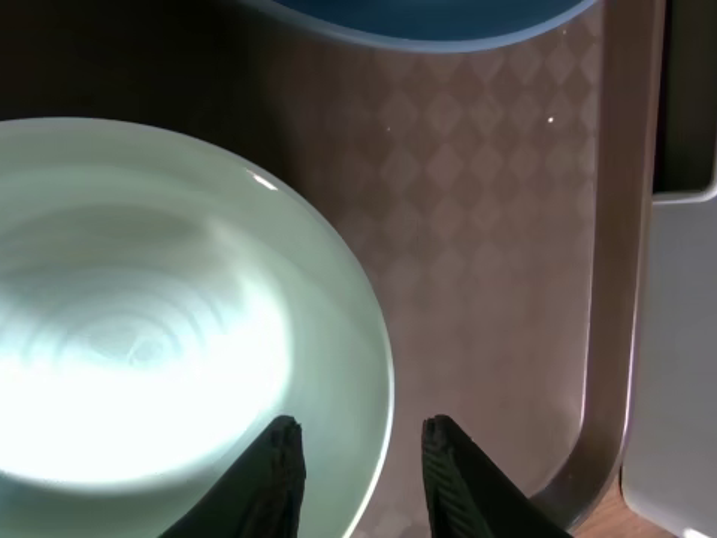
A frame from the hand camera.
1. Guess how far the surface at (17, 102) is from the lens. In centimetres, please.
11.3
2. Determine whether the surface at (427, 172) is positioned at a distance of less than 40cm from the camera. Answer yes or no.
Yes.
3. Which lies at a shorter distance from the camera: the surface at (2, 69) or the surface at (666, 175)?
surface at (2, 69)
4. How far does the camera sit from the surface at (644, 163) (centimetres)?
19.1
5. Tell me the distance between the surface at (444, 168) and the surface at (427, 172). In centimetres, please.
0.7
6. Which one is more in the foreground, the surface at (292, 320) or the surface at (444, 168)?
surface at (292, 320)
